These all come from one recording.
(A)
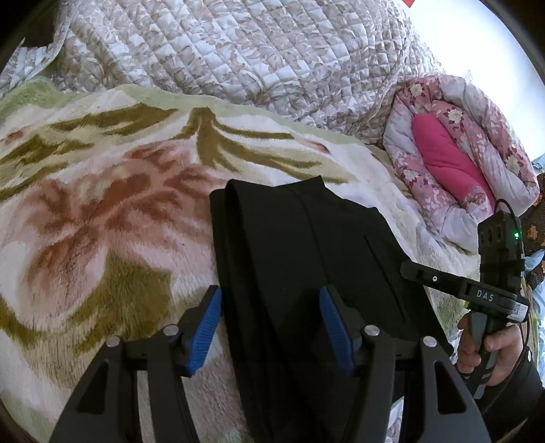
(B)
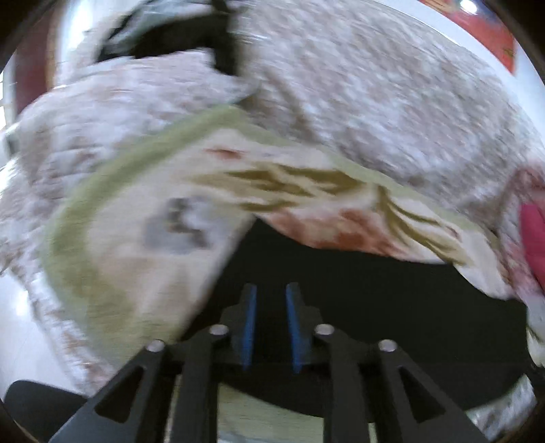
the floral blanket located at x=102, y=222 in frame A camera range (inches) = 5
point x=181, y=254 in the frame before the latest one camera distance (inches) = 5
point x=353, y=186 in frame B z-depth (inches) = 14
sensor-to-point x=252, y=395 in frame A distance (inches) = 3
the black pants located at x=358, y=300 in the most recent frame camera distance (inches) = 7
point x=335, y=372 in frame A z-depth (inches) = 4
